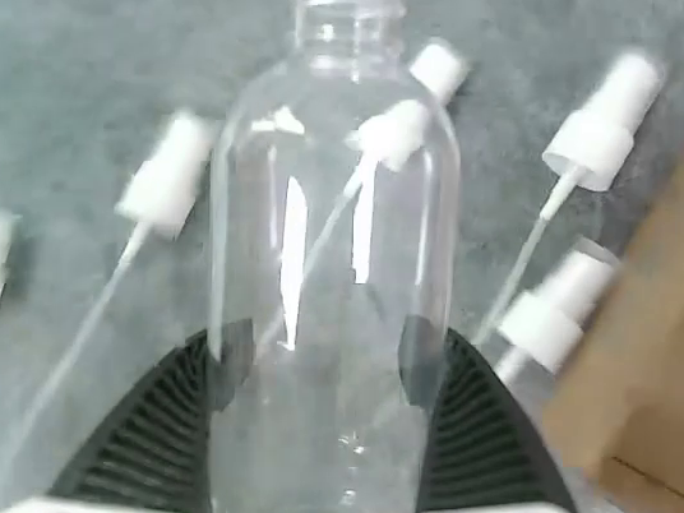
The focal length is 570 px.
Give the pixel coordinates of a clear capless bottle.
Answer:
(338, 190)

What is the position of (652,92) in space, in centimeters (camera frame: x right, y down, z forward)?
(10.6, -5.6, 19.4)

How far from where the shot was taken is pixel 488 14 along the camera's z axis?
0.205 m

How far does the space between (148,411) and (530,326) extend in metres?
0.130

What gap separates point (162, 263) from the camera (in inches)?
8.48

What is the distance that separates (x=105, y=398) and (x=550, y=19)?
21.4 centimetres

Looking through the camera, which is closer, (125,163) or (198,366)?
(198,366)

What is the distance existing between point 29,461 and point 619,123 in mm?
249

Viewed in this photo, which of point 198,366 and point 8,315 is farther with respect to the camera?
point 8,315

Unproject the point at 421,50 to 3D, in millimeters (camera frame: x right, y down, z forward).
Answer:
(29, -75, 207)

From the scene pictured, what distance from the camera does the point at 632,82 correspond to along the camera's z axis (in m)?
0.191

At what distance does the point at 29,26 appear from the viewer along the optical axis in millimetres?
225

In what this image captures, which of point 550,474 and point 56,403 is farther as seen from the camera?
point 56,403

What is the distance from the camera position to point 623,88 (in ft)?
0.628

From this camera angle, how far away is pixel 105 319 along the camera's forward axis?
0.219 m

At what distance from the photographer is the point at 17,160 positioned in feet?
0.740

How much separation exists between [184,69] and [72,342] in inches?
4.40

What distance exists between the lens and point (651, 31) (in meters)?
0.198
